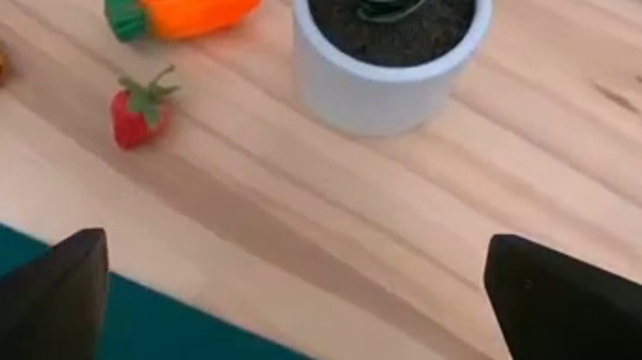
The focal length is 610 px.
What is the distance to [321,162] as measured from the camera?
353 millimetres

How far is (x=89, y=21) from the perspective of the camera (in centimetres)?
37.2

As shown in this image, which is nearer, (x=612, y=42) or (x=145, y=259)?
(x=145, y=259)

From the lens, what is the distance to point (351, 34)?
29.8 cm

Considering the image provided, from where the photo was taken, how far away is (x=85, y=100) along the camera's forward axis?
357 mm

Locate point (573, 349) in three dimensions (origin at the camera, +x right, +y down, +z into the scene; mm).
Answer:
(35, 24, 93)

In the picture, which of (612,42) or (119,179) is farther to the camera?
(612,42)

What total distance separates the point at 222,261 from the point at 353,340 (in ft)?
0.26

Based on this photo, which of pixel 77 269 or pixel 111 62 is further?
pixel 111 62

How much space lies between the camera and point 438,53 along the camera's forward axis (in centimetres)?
29.7

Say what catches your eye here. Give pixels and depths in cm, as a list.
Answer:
- small red strawberry (136, 113): 32.5 cm
- orange toy carrot (184, 4): 34.3 cm

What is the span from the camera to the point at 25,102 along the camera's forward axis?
354mm

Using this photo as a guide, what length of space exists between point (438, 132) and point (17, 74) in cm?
25.9

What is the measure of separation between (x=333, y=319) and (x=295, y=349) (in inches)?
0.99

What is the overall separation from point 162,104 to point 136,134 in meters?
0.03

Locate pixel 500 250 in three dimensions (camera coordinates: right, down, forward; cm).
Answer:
(3.1, 1.2, 11.2)

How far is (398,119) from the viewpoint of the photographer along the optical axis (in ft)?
1.10

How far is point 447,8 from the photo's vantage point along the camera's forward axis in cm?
30.4
